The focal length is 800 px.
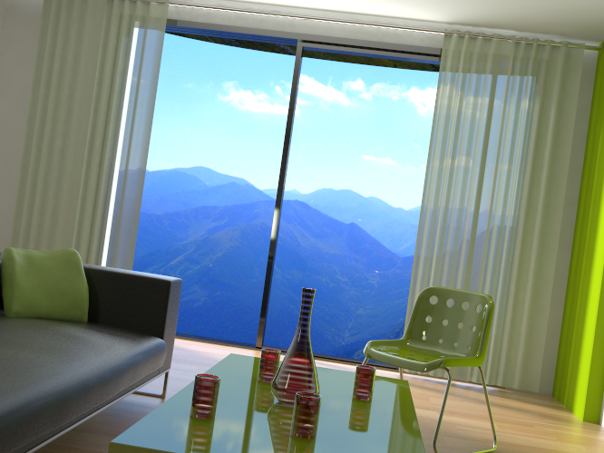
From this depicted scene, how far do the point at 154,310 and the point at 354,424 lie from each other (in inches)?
64.3

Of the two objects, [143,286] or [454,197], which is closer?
[143,286]

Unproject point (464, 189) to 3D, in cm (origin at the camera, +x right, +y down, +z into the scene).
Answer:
(121, -27, 598)

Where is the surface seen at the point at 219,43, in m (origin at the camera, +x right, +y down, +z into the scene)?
(-1.27, -2.82, 12.32)

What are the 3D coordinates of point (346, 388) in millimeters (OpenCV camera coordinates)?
(177, 640, 3181)

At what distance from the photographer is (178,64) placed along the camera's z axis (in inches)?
478

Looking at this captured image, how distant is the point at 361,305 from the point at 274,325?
4.51ft

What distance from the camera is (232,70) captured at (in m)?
12.4

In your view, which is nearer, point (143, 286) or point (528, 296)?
point (143, 286)

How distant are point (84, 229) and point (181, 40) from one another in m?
6.60

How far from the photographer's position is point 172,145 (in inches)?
479

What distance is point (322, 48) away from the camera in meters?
6.26

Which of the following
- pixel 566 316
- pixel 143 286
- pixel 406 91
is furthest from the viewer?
pixel 406 91

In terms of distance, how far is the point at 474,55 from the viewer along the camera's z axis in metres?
5.99

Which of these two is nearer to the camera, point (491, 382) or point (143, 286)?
point (143, 286)

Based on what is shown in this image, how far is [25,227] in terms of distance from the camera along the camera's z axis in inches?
247

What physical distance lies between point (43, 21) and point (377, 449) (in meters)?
5.14

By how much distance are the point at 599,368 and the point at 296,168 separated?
7.78 meters

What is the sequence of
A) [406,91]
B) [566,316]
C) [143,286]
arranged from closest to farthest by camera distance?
[143,286]
[566,316]
[406,91]

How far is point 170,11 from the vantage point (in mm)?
6342

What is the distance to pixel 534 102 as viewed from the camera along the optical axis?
19.6 ft

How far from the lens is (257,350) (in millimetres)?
6198

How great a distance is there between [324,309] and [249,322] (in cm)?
117
